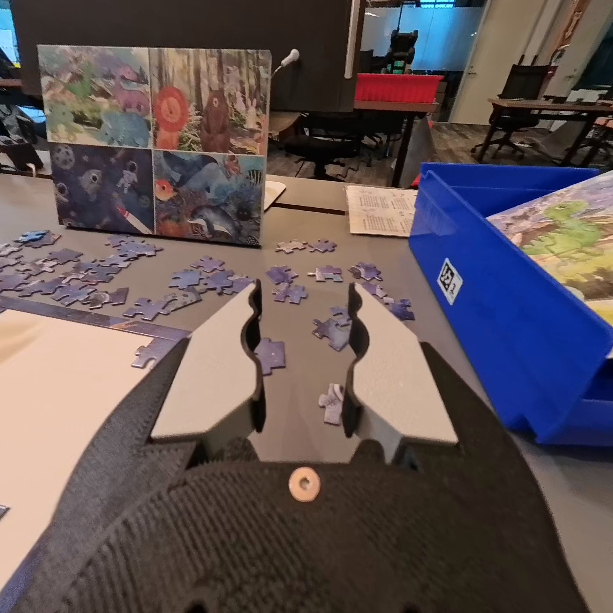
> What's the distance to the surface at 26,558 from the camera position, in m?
0.127 m
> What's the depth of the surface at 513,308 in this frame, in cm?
16.5 cm
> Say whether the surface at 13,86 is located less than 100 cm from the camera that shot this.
no
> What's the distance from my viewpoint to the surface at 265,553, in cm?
4.2 cm
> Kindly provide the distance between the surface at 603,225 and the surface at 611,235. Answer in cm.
1.6 cm
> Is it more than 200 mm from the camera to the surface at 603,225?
yes
